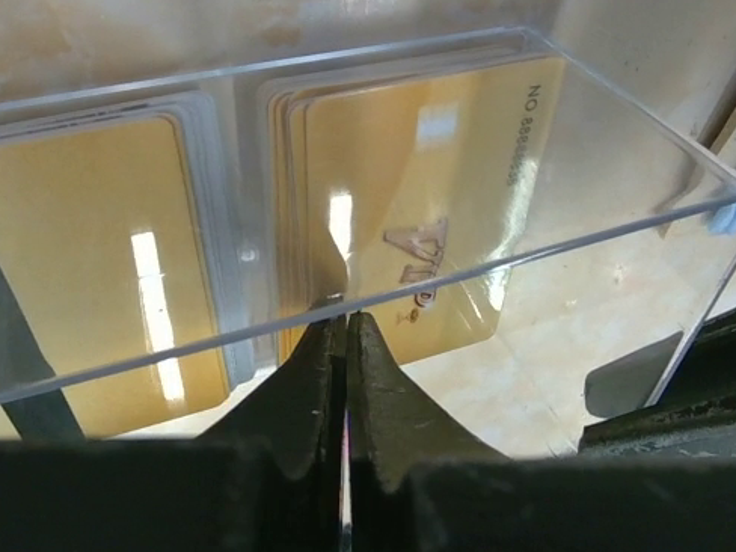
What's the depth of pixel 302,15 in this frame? 4.6 inches
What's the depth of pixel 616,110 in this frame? 5.9 inches
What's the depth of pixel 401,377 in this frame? 4.1 inches
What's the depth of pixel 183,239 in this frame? 5.1 inches
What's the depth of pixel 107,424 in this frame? 6.4 inches
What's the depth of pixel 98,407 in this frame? 6.2 inches
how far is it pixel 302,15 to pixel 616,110 3.1 inches
